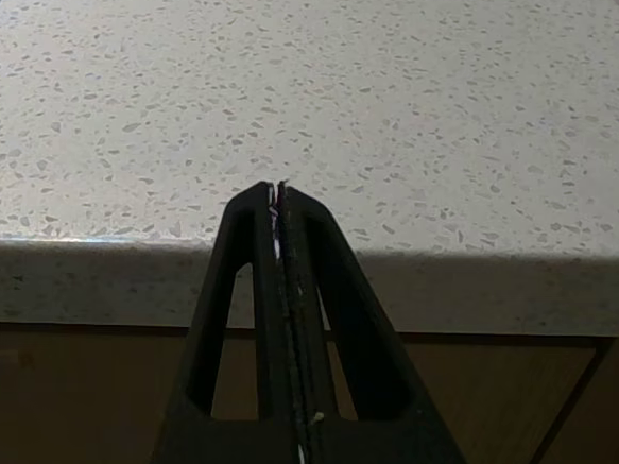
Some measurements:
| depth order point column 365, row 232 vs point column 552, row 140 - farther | point column 552, row 140 |
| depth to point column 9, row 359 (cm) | 19.8 |
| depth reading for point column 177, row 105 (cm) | 22.2 |
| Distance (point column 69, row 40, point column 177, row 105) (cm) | 6.6 |
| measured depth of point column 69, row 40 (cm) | 25.3 |
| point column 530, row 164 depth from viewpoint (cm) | 21.3 |
